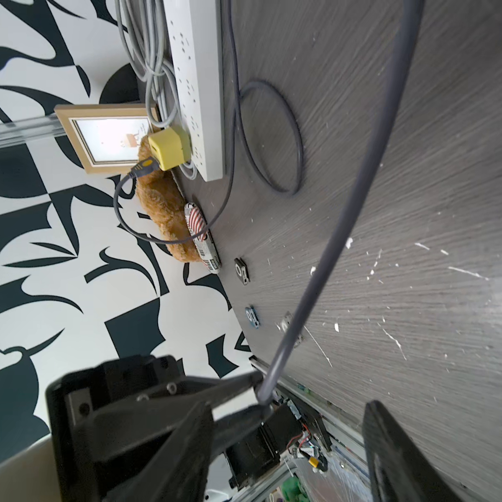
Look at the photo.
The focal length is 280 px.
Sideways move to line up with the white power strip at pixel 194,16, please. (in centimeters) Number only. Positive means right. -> -8.7
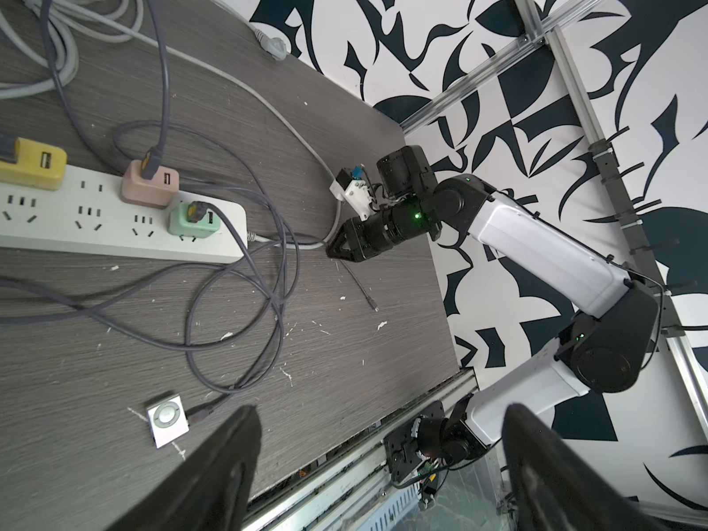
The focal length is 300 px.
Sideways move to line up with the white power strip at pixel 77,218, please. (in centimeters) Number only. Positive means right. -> -27.9
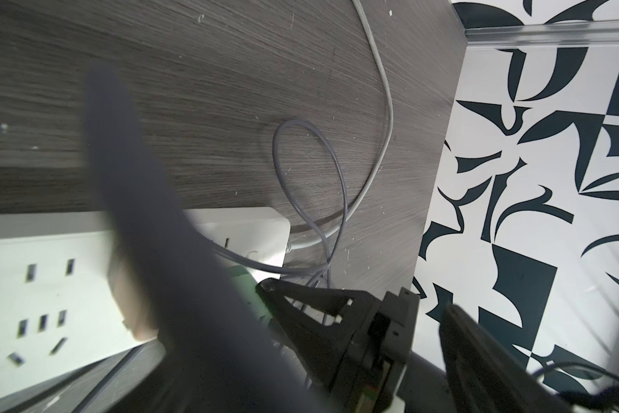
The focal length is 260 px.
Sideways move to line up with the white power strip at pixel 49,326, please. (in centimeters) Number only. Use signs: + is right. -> -13.4
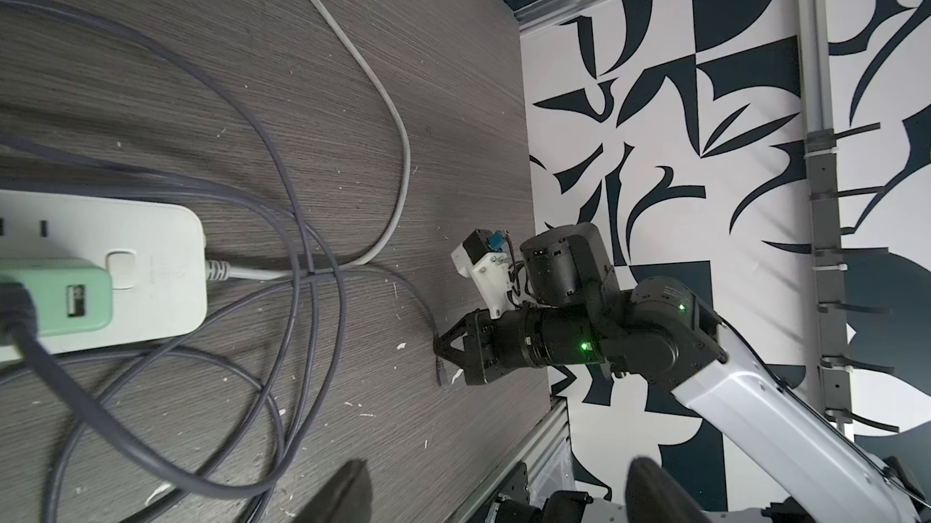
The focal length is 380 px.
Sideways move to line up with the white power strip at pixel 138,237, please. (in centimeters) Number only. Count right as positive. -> -19.6
